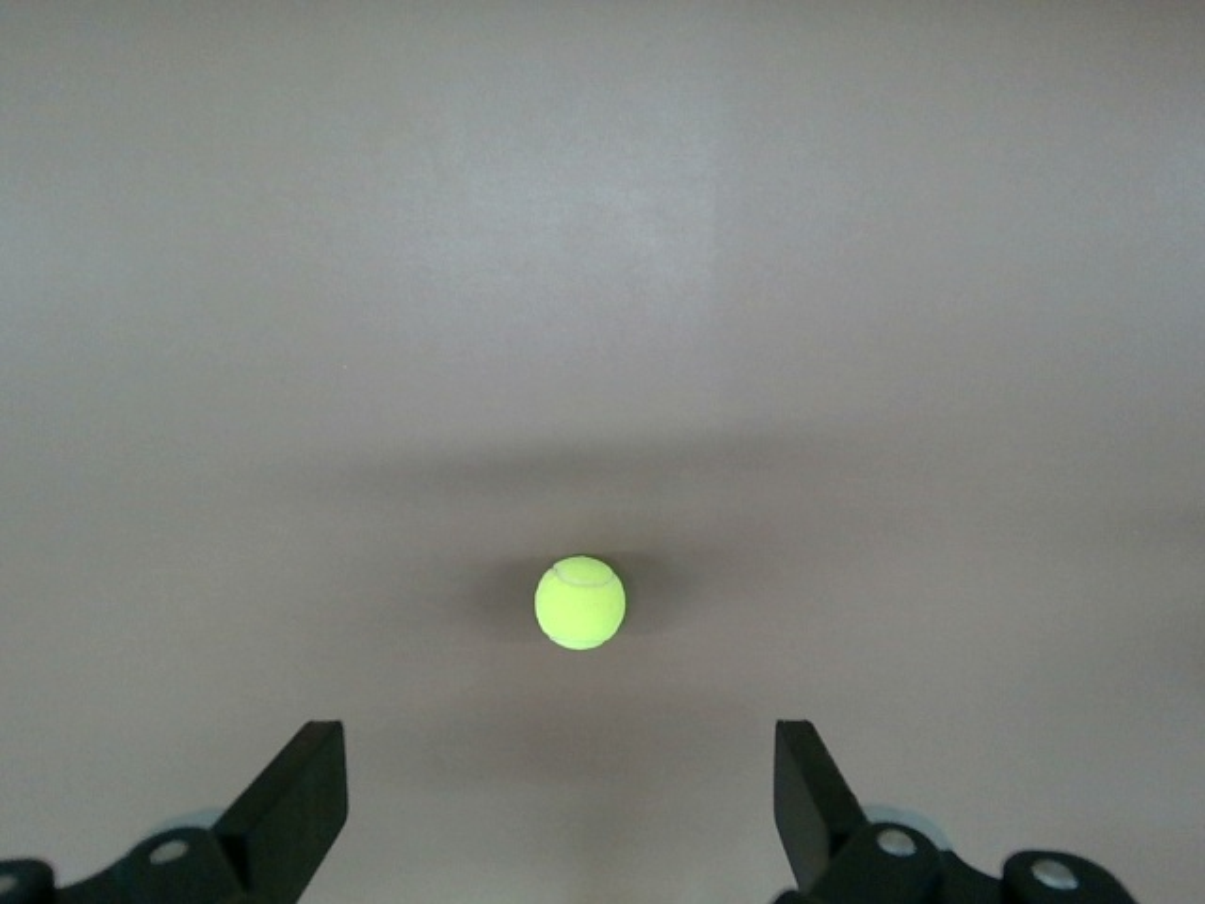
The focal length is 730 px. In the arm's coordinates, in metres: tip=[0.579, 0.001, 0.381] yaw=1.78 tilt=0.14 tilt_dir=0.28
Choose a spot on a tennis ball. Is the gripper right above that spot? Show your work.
Tennis ball: at (578, 594)
Spot straight below the gripper: (588, 435)
Offset right in the image: about -0.007 m
Offset up in the image: about -0.096 m
Image right, in the arm's axes = (cos(yaw), sin(yaw)) = (cos(1.78), sin(1.78)) = (-0.208, 0.978)
Image up, in the arm's axes = (-sin(yaw), cos(yaw)) = (-0.978, -0.208)
Move = offset right * image right + offset up * image up = -0.007 * (-0.208, 0.978) + (-0.096) * (-0.978, -0.208) = (0.095, 0.013) m
Goal = tip + move = (0.579, 0.001) + (0.095, 0.013) = (0.674, 0.014) m
Distance to move = sqrt(0.095^2 + 0.013^2) = 0.096 m
Lined up (within 0.02 m)? 0.096 >= 0.02, so no
